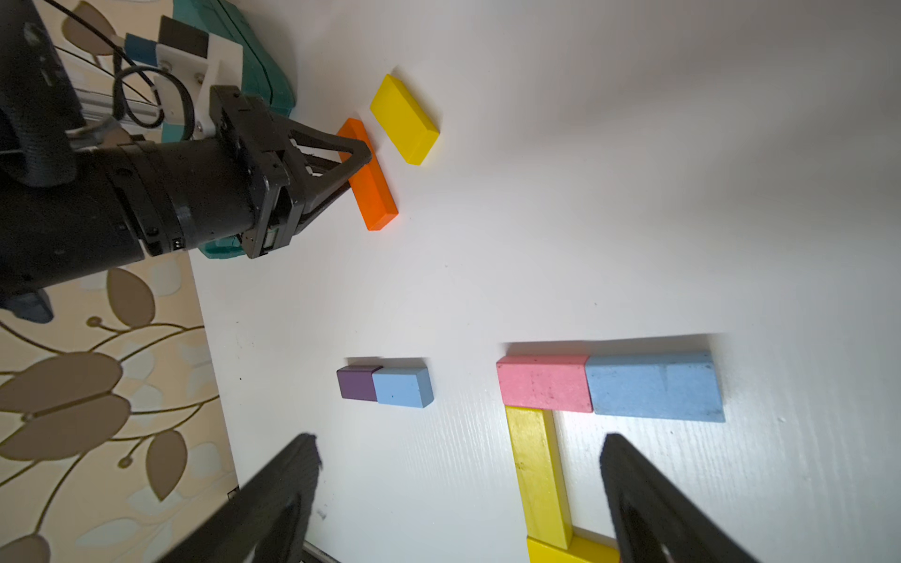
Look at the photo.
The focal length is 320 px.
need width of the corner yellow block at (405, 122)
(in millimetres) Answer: The corner yellow block at (405, 122): about 32 millimetres.
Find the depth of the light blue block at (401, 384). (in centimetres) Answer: Close to 27.2 centimetres.
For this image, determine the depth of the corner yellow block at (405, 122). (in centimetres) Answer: The corner yellow block at (405, 122) sits about 23.4 centimetres away.
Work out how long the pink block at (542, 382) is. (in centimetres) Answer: That's around 5.6 centimetres.
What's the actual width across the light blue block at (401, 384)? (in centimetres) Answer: I'd put it at 3.1 centimetres.
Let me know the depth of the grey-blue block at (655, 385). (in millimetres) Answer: Around 161 millimetres.
